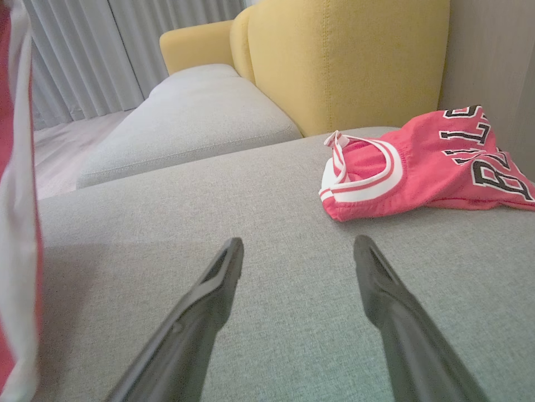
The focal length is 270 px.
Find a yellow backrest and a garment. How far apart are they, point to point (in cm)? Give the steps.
Yellow backrest: at (342, 57), depth: about 55.0 cm
Garment: at (436, 165), depth: about 27.3 cm
Offset in the image plane: about 28.0 cm
Depth offset = 55.0 - 27.3 = 27.7 cm
Distance = sqrt(offset in the image plane^2 + depth offset^2) = sqrt(28.0^2 + 27.7^2) = 39.4 cm
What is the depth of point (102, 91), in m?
3.141
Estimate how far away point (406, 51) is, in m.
0.562
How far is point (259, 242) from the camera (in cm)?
24.5
